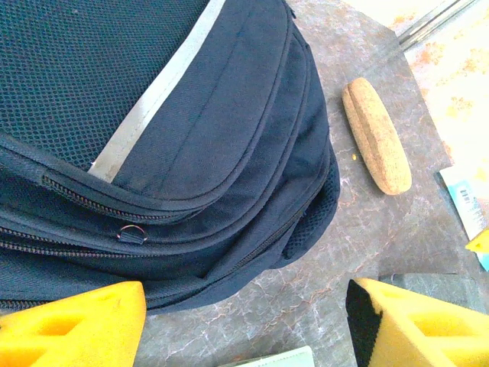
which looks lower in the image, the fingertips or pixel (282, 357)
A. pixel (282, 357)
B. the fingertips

A.

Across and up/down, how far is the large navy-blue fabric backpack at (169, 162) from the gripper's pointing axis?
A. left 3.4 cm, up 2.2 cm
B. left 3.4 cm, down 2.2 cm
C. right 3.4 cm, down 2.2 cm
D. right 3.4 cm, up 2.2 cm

A.

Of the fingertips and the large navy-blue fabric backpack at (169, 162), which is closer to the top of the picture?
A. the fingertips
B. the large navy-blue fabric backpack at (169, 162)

B.

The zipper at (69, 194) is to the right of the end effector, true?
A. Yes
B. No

B.

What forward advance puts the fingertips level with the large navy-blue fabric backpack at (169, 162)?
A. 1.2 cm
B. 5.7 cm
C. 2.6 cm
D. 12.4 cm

B.

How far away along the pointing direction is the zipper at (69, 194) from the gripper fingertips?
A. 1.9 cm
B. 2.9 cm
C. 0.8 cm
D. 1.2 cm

B.

